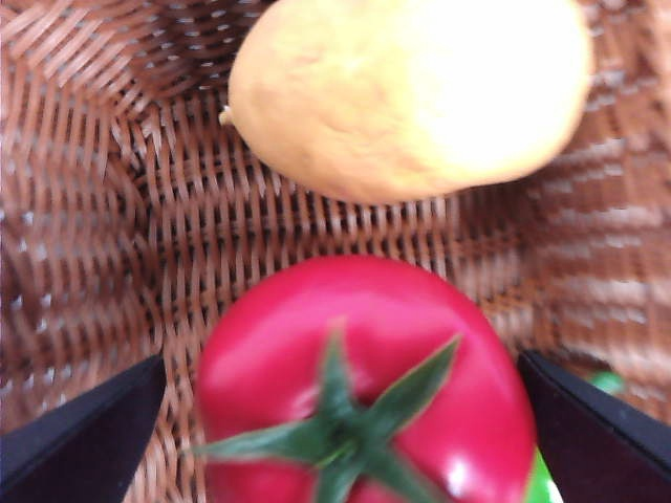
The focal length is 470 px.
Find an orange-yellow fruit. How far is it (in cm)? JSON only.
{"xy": [414, 88], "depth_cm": 10.5}
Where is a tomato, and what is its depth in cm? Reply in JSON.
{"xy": [362, 389], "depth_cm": 9.8}
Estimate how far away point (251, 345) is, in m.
0.101
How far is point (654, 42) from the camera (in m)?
0.117
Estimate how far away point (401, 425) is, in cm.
9.7
